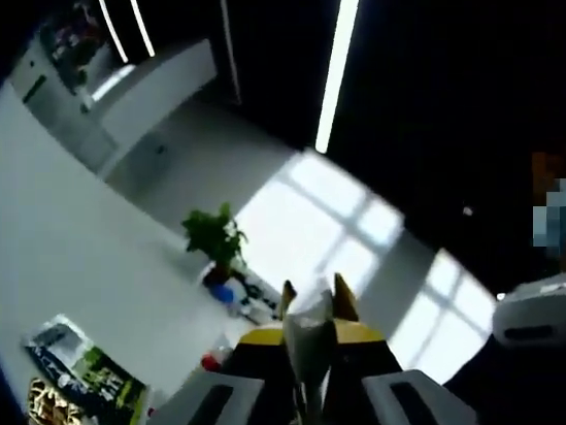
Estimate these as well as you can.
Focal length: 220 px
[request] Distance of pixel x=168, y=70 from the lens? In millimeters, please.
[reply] Approximately 1913 mm.
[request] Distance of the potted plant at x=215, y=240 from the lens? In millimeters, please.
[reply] Approximately 1000 mm.
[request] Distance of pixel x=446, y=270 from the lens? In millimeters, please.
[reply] Approximately 2308 mm.
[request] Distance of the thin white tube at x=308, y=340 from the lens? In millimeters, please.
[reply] Approximately 92 mm.
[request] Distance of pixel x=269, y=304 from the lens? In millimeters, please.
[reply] Approximately 1449 mm.
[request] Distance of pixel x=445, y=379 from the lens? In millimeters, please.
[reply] Approximately 1678 mm.
